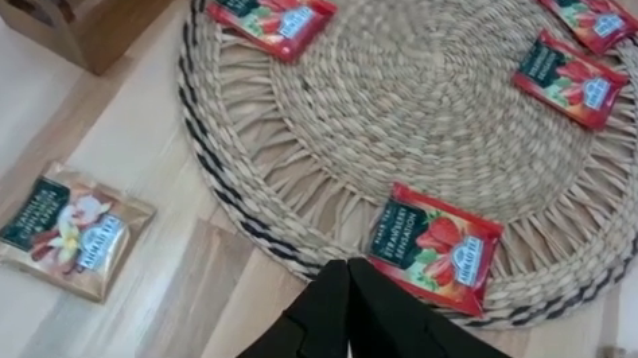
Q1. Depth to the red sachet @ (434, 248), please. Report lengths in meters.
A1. 0.26 m.

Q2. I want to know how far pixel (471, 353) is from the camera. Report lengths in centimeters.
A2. 6 cm.

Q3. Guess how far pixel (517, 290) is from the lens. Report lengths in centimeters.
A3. 27 cm.

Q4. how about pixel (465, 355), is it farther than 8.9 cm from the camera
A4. No.

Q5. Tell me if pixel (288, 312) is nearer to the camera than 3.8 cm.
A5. No.

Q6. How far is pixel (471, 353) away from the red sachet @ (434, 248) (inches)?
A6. 8 in.

